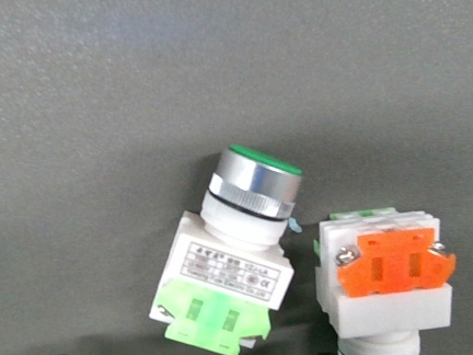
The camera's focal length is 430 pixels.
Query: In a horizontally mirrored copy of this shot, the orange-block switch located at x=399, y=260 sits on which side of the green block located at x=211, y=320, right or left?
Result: left
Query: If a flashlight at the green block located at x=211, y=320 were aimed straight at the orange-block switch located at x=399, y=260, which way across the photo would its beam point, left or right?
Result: right
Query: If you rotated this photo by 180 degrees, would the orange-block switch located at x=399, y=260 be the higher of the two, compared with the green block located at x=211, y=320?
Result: no
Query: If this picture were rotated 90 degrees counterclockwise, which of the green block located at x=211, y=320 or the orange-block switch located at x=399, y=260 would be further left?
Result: the orange-block switch
